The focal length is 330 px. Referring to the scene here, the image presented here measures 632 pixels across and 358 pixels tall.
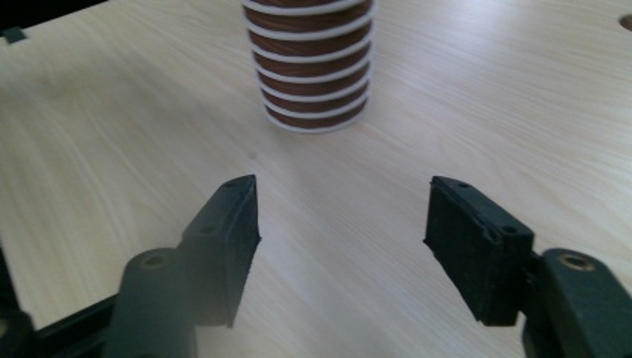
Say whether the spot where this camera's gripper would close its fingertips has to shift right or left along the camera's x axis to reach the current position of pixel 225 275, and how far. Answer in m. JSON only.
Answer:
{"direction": "left", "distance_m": 0.029}

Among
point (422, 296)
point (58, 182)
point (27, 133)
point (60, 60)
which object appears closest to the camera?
point (422, 296)

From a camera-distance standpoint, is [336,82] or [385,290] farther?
[336,82]

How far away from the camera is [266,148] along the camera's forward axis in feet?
0.767

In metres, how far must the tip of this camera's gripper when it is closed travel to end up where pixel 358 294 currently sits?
0.072

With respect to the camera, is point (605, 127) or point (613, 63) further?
point (613, 63)

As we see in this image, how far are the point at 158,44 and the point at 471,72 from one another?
32.2 centimetres

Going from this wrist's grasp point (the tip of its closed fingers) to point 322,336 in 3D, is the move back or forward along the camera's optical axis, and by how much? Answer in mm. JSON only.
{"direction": "forward", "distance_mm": 37}

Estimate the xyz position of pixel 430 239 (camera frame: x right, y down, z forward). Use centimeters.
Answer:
(3.9, 2.0, 10.9)

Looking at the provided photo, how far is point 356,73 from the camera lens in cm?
21.7

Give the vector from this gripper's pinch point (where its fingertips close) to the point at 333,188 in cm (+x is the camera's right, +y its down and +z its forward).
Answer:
(0.2, 0.0, 9.3)

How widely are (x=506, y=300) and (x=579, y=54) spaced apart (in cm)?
31.3

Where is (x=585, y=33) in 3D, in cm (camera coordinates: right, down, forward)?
(25.4, -13.7, 30.3)

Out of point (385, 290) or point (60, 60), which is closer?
point (385, 290)

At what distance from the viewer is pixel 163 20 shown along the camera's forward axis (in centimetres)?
39.5

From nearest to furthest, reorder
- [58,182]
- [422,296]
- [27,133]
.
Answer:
[422,296]
[58,182]
[27,133]

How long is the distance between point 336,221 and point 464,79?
175 millimetres

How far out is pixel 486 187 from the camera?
197mm

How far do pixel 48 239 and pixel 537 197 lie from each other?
0.968 ft

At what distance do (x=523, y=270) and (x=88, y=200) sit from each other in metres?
0.244

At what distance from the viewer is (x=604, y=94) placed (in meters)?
0.245

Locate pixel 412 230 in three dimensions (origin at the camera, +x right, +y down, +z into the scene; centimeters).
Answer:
(5.4, 2.9, 18.2)

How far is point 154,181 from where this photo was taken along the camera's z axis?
0.221 metres

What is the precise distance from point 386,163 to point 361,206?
0.130 feet

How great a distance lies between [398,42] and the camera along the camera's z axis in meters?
0.318

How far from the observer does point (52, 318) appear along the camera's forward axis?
0.164 m

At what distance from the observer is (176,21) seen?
15.35 inches
